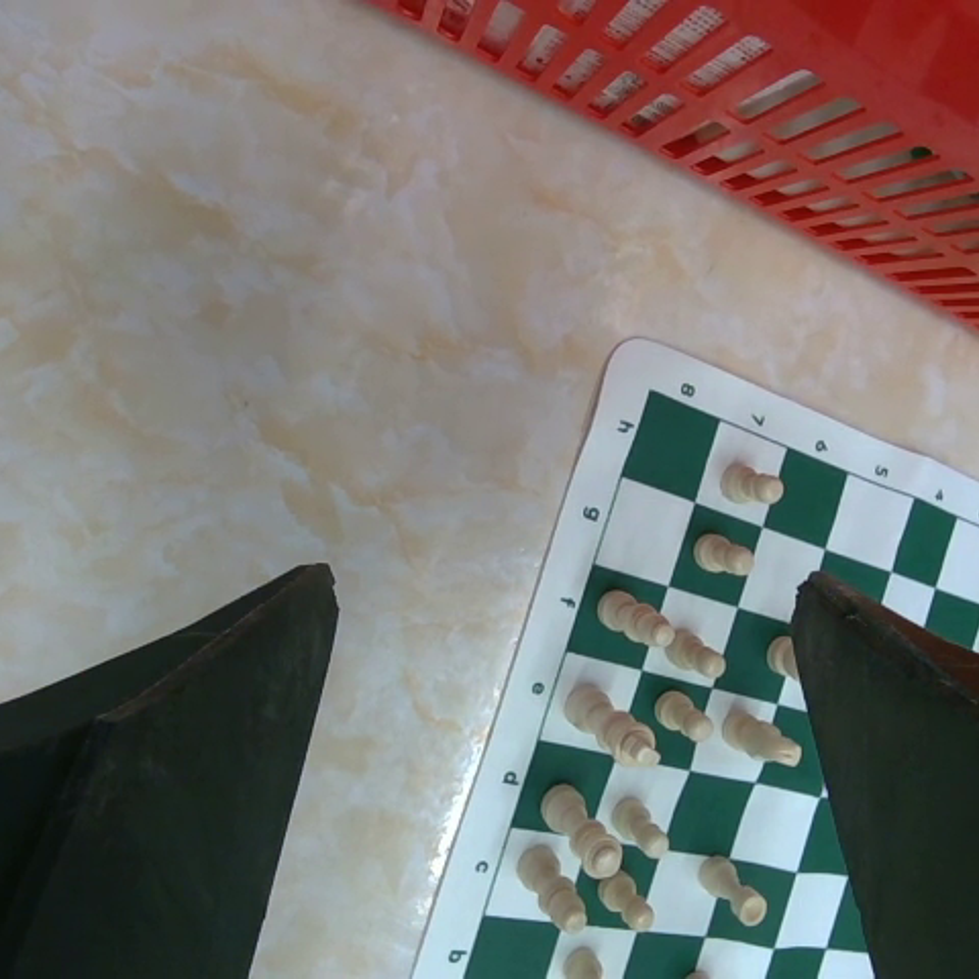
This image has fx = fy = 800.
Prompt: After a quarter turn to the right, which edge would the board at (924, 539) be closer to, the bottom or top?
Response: bottom

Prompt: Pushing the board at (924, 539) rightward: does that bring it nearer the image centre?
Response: no

